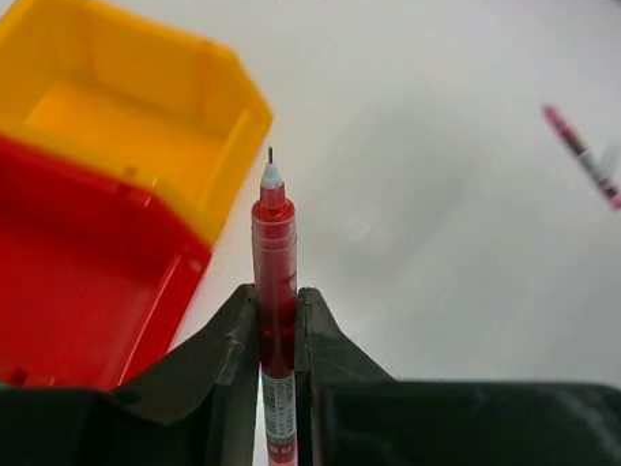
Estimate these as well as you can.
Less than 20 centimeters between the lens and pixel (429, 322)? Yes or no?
No
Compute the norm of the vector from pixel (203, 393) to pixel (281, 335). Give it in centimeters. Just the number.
5.7
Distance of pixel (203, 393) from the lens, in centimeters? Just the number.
7.7
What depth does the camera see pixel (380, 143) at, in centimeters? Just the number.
44.6
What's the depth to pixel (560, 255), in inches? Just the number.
17.3
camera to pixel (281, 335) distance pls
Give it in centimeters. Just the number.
13.3
